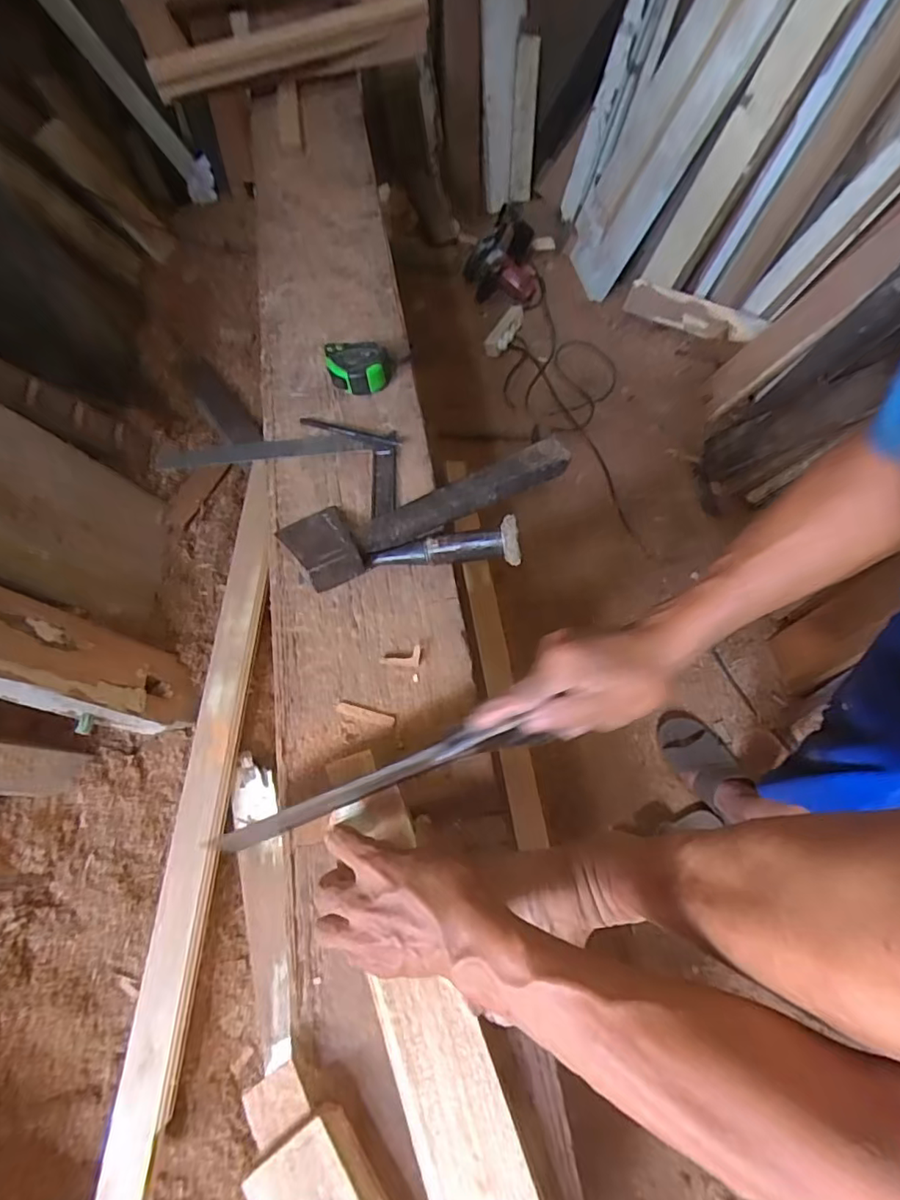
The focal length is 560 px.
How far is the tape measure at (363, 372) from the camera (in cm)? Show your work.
Edge pixels: (325, 367), (394, 367)
Actual size ≈ 8.6 cm
Apparent size = 394 - 325 = 69 px
Depth = focal length · actual size / apparent size = 560 · 8.6 / 69 = 69.8 cm
